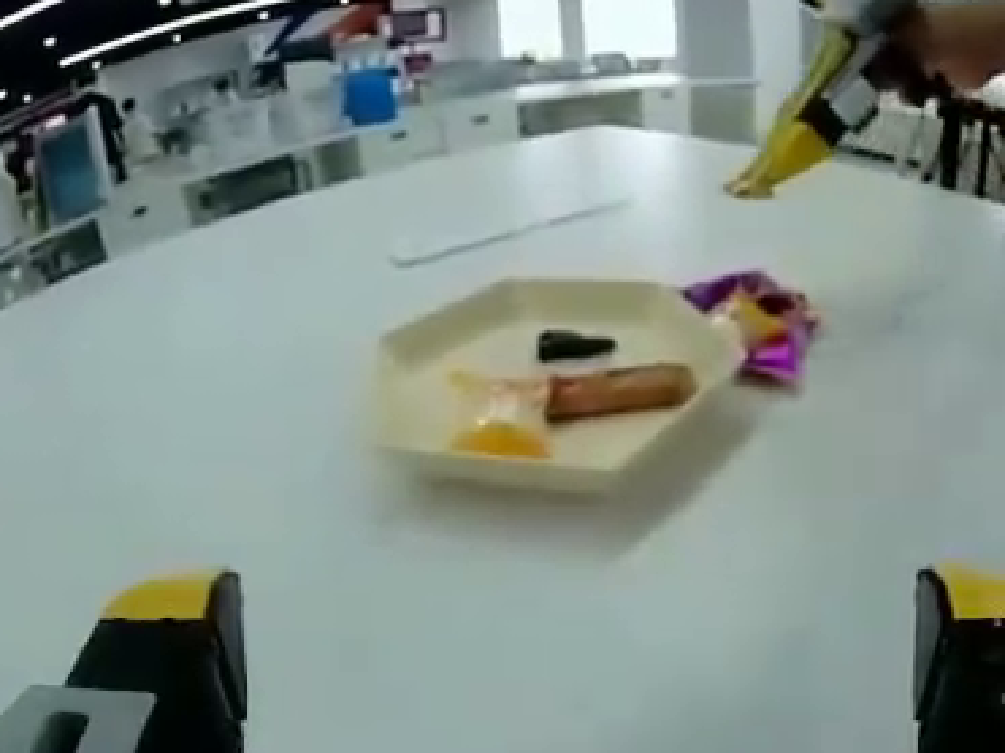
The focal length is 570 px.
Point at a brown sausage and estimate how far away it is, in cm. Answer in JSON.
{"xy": [637, 385], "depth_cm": 31.6}
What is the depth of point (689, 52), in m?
4.218
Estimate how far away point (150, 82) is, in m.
4.962
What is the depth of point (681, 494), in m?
0.263
